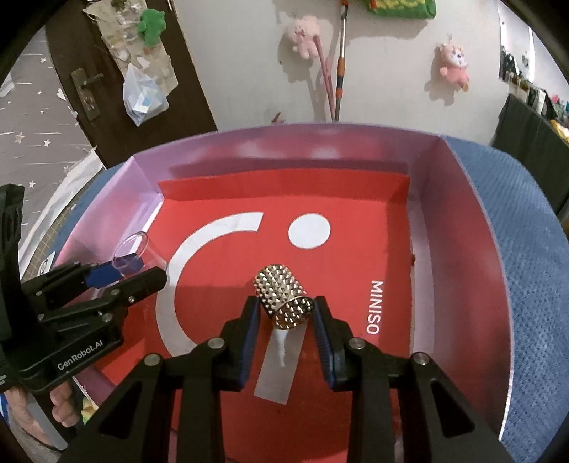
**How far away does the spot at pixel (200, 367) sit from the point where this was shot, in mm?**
I'd estimate 61 millimeters.

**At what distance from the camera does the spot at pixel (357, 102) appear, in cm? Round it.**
The spot at pixel (357, 102) sits about 93 centimeters away.

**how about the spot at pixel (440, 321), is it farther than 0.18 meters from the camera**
no

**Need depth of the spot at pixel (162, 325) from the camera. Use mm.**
Roughly 144 millimeters from the viewpoint.

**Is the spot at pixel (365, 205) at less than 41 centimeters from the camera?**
yes

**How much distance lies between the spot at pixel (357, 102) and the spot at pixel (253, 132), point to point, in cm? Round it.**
Straight line: 111 centimeters.

